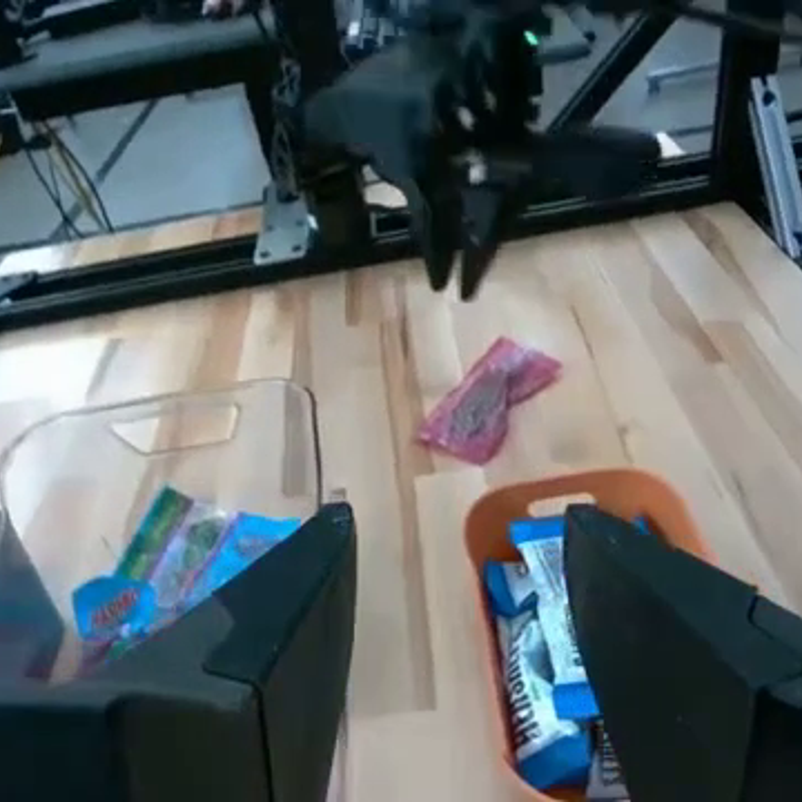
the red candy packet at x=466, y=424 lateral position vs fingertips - right: 3.5 cm
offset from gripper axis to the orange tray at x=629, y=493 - right: 10.4 cm, down: 10.6 cm
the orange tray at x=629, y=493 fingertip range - 26.9 cm
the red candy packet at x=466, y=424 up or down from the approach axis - down
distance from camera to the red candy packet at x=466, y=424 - 48.2 cm
